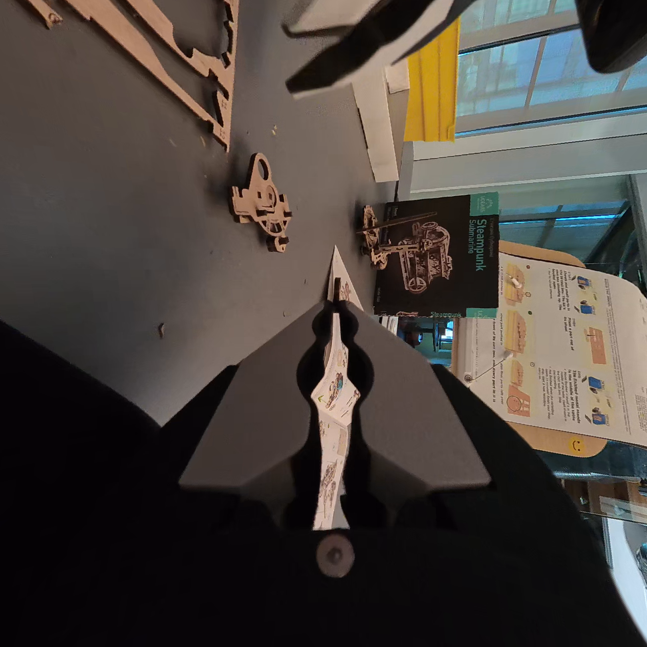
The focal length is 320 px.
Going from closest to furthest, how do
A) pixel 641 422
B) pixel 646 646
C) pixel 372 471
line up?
1. pixel 646 646
2. pixel 372 471
3. pixel 641 422

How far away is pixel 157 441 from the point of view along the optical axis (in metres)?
0.075

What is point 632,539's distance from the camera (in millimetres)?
2697

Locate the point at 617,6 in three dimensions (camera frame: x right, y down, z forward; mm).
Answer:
(136, -145, 145)

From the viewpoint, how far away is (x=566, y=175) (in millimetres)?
2874

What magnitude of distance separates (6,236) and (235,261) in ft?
0.303

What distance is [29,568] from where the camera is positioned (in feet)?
0.243

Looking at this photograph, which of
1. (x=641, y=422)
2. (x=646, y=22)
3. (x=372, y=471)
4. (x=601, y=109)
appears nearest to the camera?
(x=372, y=471)

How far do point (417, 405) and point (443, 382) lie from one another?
0.043 ft

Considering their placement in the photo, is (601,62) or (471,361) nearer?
(601,62)

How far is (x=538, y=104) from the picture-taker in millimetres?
2838

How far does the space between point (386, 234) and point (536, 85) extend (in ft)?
11.077

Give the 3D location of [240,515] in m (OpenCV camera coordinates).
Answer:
(-0.015, 0.035, 0.059)

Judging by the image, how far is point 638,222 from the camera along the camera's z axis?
8.975ft

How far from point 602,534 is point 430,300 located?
4401 mm

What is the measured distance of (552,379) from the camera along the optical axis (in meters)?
0.464

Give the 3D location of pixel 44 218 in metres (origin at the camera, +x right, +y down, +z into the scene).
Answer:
(-0.075, -0.028, 0.093)

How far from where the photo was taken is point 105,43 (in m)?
0.107

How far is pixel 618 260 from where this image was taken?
3.663 meters

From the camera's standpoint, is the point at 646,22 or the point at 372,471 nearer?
the point at 372,471

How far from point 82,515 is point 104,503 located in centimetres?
3.3

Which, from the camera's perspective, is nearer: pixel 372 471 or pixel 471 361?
pixel 372 471

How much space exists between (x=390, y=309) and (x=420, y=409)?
39.8 centimetres
